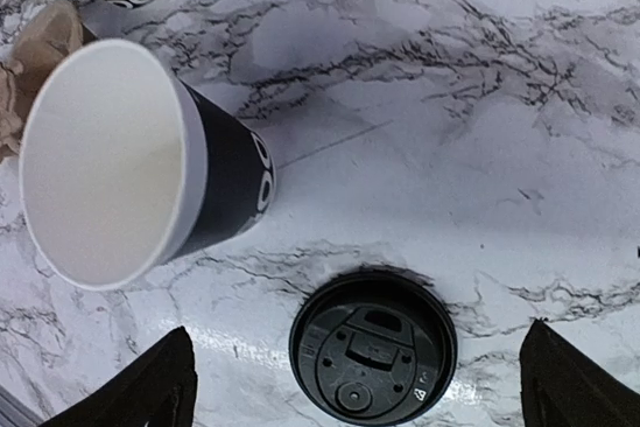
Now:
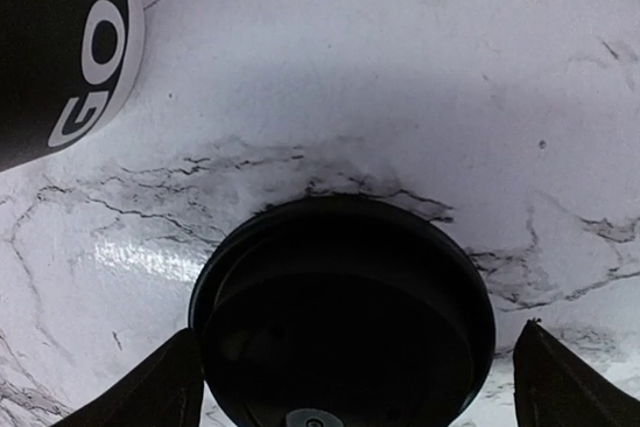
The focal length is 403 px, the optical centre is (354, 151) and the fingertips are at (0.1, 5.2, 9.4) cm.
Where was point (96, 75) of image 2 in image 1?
[261, 206]
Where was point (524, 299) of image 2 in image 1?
[476, 331]
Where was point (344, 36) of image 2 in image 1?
[381, 193]
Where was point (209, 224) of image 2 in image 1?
[307, 283]
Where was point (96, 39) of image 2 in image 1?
[263, 190]
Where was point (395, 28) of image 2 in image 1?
[406, 189]
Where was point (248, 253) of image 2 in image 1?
[329, 297]
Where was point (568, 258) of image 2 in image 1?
[501, 309]
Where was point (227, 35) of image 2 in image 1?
[322, 188]
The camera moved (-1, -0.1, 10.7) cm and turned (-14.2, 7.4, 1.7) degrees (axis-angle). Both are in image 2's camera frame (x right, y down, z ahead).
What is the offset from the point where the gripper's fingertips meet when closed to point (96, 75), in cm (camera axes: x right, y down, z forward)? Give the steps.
In image 1: (261, 206)
Lens distortion: too large to triangulate
Depth ~ 7.9 cm
Right of the camera ~ -5.9 cm
Down from the camera ~ -1.8 cm
From the fingertips = (right, down, depth) - fingertips = (-5.9, -1.8, 7.9) - (0.1, 5.2, 9.4) = (-6.0, -7.0, -1.5) cm
Between the fingers? no
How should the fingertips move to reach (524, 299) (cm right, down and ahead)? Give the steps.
In image 1: (476, 331)
Lens distortion: large, but it has little effect on this depth
Without the rotation = (476, 331) rotated by (14.2, -7.4, -1.7) degrees = (418, 215)
Shift in x = 418 - 524 = -106 px
Pixels from centre = 418 - 354 = 64 px
Depth = (focal length * move right - pixels from centre * move ahead) / shift = (403 * (-1) - 64 * 10.7) / (-106) = (-403 - 684.8) / (-106) = -1087.8 / (-106) = 10.3 cm
Right of the camera ~ 4.9 cm
Down from the camera ~ 4.2 cm
From the fingertips = (right, down, depth) - fingertips = (4.9, 4.2, 10.3) - (0.1, 5.2, 9.4) = (4.8, -1.0, 0.9) cm
Between the fingers? maybe
